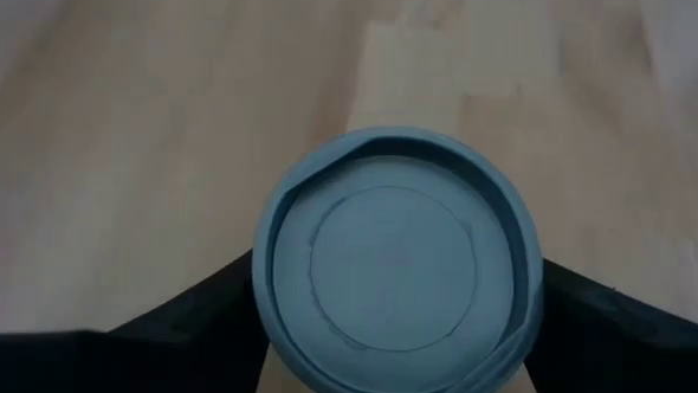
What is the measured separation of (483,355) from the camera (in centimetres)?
8.4

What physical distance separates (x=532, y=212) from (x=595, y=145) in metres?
0.047

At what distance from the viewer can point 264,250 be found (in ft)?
0.282

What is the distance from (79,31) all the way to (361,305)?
6.93 inches

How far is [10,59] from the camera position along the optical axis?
0.162 m

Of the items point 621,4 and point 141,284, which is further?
point 621,4

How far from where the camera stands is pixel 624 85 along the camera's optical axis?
175 millimetres

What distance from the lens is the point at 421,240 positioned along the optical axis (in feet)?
0.303

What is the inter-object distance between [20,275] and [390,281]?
4.86 inches

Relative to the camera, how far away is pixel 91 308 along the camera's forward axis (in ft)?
0.407

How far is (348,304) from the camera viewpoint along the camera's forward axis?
0.286 feet

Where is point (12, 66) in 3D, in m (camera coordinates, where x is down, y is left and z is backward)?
(-0.053, 0.138, -0.160)

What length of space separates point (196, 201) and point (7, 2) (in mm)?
135

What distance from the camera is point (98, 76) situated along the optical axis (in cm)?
16.1

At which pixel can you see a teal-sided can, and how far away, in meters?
(399, 274), 0.090 meters

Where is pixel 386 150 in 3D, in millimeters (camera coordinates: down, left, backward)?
(-12, -10, -98)

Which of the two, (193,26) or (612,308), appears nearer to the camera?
(612,308)

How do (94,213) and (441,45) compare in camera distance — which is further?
(441,45)
